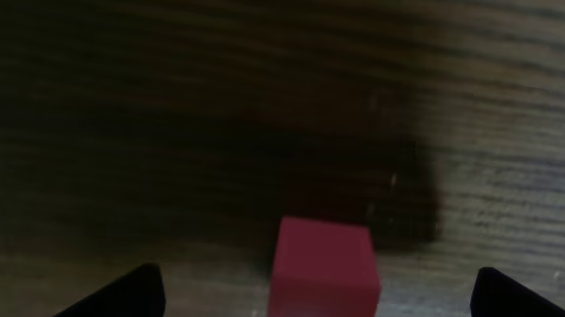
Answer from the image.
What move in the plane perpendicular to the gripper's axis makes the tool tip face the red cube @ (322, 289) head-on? 0.2 centimetres right, then 0.6 centimetres up.
